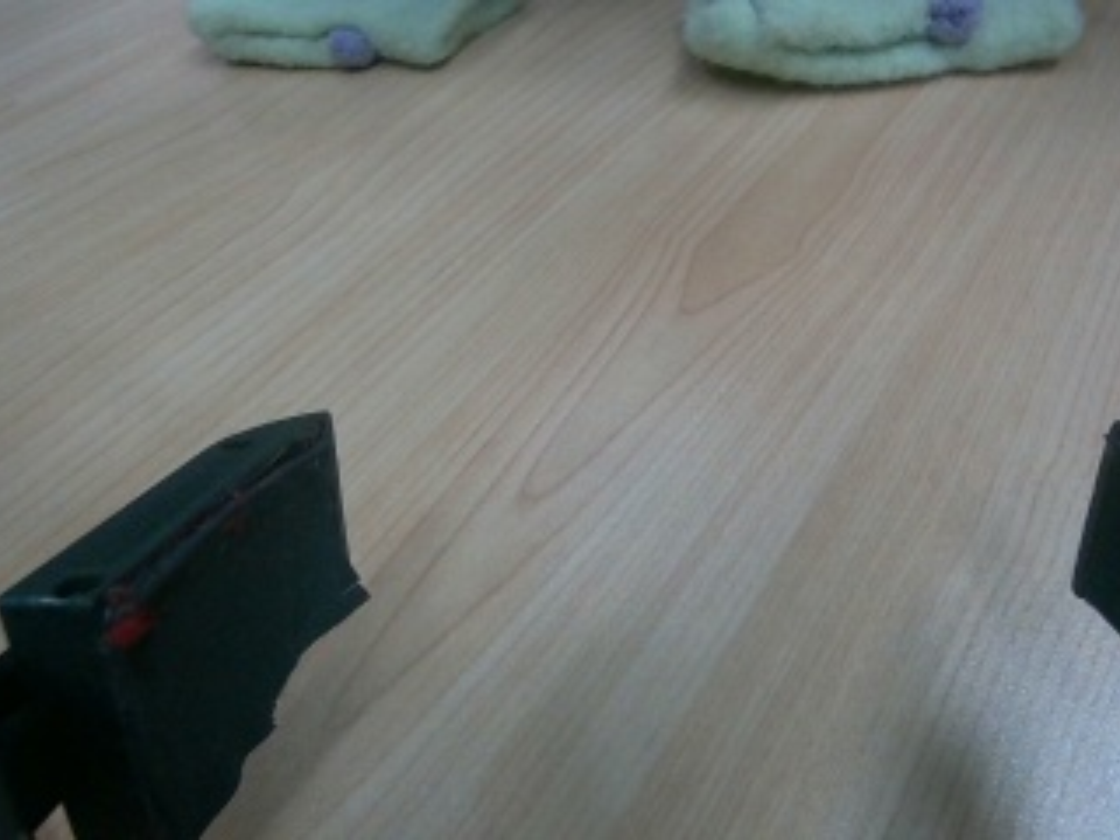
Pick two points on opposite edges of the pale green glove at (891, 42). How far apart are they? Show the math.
Real size ≈ 11.4 cm
Opposite edges: (687, 42), (1072, 42)
Apparent size = 1072 − 687 = 385 px
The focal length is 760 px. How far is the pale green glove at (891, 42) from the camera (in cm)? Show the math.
Depth = focal length × real size / apparent size = 760 × 11.4 / 385 = 22.5 cm
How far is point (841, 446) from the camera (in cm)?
14.8
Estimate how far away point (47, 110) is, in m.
0.28
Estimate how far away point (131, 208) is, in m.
0.23
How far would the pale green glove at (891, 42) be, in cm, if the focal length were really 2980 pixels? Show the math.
Depth = focal length × real size / apparent size = 2980 × 11.4 / 385 = 88.2 cm
